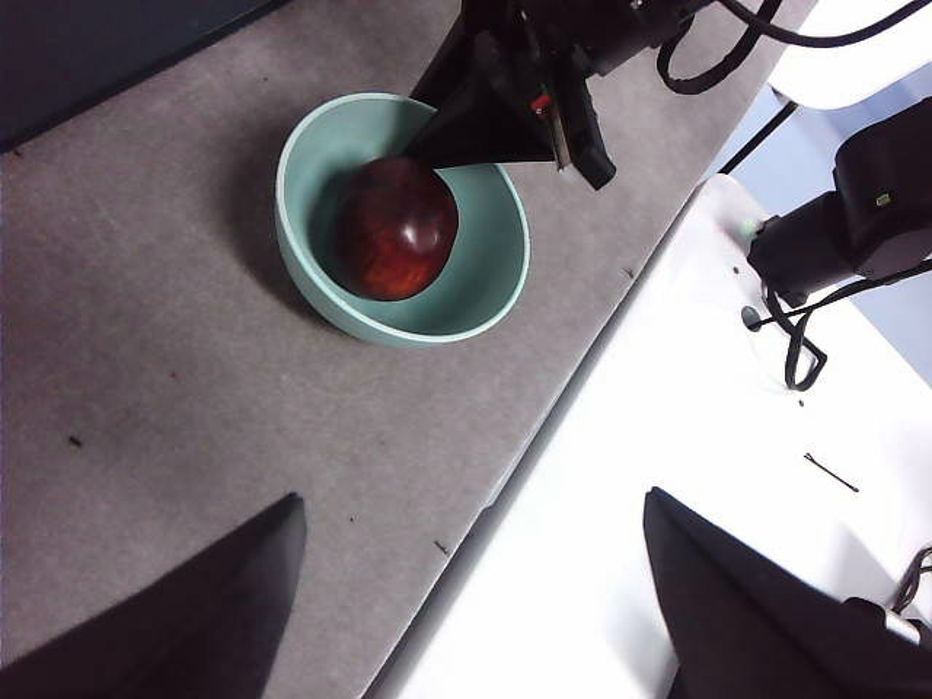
1. Tell me how far the end effector's fingertips are from the teal bowl @ (354, 130). Roughly is fine. Don't use digits.
Twenty-four centimetres.
